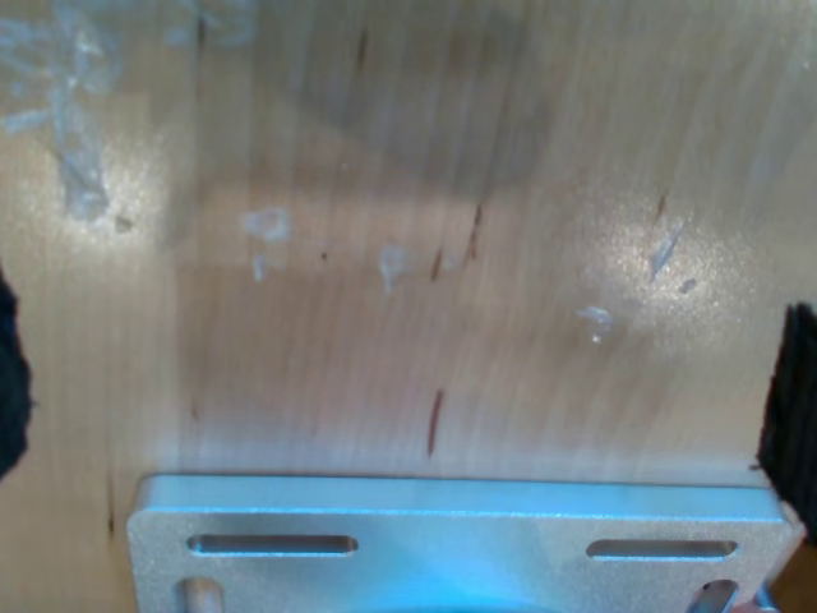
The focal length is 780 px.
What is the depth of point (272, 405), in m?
0.138
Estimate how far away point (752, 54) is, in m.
0.110
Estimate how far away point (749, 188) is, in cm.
12.2
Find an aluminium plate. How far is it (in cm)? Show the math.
Pixel: (458, 542)
Edges: (129, 543), (792, 543)
Span in pixels = 792 − 129 = 663 px
Actual span ≈ 13.0 cm
Distance = focal length × actual span / span in pixels = 780 × 13.0 / 663 = 15.3 cm
